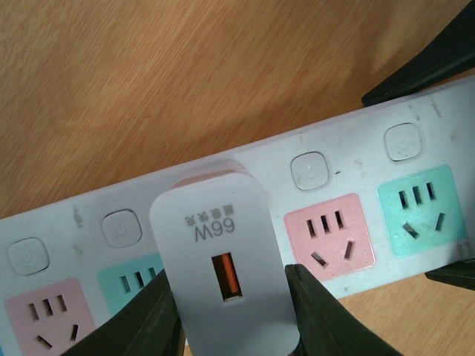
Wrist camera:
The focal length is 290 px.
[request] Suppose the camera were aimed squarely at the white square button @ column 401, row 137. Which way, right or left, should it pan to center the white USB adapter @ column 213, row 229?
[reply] Left.
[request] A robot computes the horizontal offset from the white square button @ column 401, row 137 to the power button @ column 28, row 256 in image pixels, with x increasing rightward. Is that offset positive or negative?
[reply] Negative.
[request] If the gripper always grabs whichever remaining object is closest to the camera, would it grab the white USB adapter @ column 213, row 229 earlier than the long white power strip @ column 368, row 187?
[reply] Yes.
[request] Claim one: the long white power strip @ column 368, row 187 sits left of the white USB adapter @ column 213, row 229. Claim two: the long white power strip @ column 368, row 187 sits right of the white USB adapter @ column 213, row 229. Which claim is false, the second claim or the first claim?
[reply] The first claim.
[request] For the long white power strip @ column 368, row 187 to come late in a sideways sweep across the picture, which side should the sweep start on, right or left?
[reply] Left.
